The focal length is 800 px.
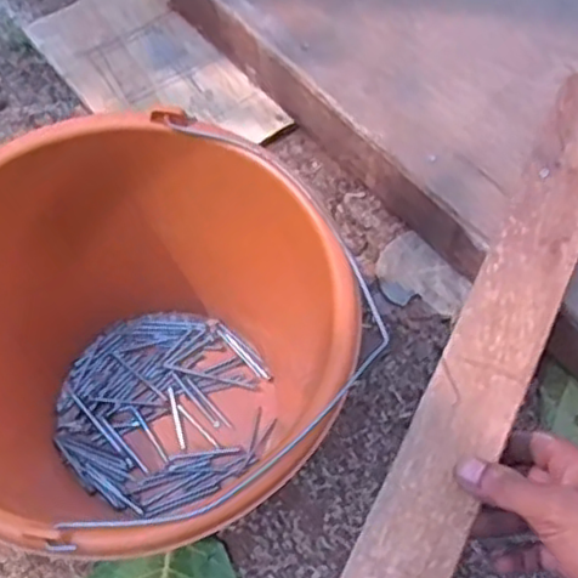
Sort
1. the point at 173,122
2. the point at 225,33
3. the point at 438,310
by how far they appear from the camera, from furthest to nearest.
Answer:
the point at 225,33 > the point at 438,310 > the point at 173,122

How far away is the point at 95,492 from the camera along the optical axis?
0.544 meters

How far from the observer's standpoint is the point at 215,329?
0.603 meters

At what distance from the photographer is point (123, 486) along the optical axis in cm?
54.7

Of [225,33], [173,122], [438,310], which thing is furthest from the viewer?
[225,33]

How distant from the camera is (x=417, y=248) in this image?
0.639 m

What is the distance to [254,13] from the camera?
0.670m

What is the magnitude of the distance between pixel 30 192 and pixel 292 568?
0.288 metres

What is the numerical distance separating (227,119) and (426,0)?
0.618 feet

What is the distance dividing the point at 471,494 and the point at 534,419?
0.156 m

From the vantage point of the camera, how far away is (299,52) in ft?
2.122

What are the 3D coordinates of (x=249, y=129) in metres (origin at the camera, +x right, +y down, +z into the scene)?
(-0.032, -0.132, 0.697)

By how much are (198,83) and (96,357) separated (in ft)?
0.885

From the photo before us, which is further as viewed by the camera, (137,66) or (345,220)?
(137,66)

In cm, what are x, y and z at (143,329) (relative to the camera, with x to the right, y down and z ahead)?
(-10.7, 3.2, 60.3)

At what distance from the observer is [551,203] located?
1.717ft

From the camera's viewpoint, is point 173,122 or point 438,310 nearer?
point 173,122

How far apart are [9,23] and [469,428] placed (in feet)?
1.898

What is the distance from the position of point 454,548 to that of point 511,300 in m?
0.161

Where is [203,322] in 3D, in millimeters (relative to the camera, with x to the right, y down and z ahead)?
(-63, 27, 605)

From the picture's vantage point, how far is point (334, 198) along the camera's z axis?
669 millimetres

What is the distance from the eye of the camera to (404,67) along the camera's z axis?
2.082 feet
